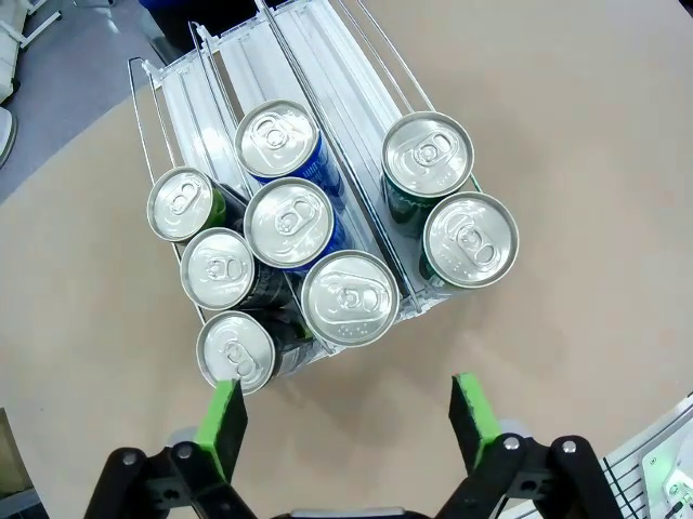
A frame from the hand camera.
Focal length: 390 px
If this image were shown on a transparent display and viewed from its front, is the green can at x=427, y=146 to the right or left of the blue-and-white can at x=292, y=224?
Right.
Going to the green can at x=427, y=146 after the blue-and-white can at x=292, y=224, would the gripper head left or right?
Right.
